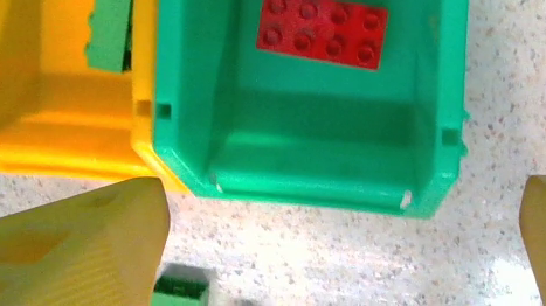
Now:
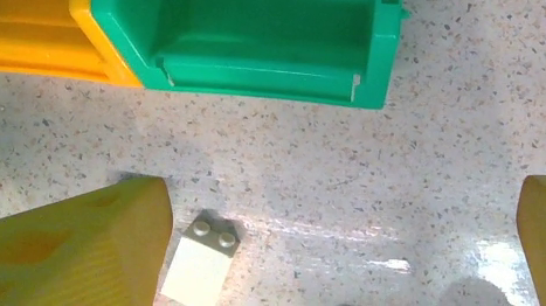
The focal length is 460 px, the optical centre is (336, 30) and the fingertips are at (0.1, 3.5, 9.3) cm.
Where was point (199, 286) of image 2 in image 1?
out of view
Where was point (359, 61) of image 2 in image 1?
[408, 172]
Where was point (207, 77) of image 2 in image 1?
[256, 188]
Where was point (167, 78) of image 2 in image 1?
[217, 187]
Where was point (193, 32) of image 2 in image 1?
[239, 130]
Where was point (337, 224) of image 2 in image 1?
out of view
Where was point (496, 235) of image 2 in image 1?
out of view
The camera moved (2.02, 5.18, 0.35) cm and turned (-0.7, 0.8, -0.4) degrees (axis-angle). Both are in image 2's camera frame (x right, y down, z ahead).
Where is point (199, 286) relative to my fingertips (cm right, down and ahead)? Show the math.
Match in image 1: out of view, so can't triangulate
Estimated depth ≈ 25.6 cm
Right of the camera ≈ -7.7 cm
Down from the camera ≈ 14.4 cm
From the fingertips = (right, down, depth) − fingertips = (-7.7, 14.4, 25.6) − (0.1, 3.5, 9.3) = (-7.8, 10.9, 16.3) cm
Between the fingers? no
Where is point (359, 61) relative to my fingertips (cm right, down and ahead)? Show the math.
Match in image 1: (408, 172)
Lens distortion: small
Corrected for the turn = (408, 172) rotated by (0.7, -0.8, 0.4) degrees = (400, 166)
Disparity in y = 166 − 61 = 105 px
Pixels from centre = 166 − 30 = 136 px
Depth = (focal length × move down − pixels from centre × move ahead) ÷ disparity = (460 × 5.18 − 136 × 0.35) ÷ 105 = (2382.8 − 47.6) ÷ 105 = 2335.2 ÷ 105 = 22.2 cm
Right of the camera = (x − centre x) × depth ÷ focal length = (359 − 336) × 22.2 ÷ 460 = 1.1 cm
Down from the camera = (y − centre y) × depth ÷ focal length = (61 − 30) × 22.2 ÷ 460 = 1.5 cm
From the fingertips = (right, down, depth) − fingertips = (1.1, 1.5, 22.2) − (0.1, 3.5, 9.3) = (1.0, -2.0, 12.9) cm
Between the fingers? no
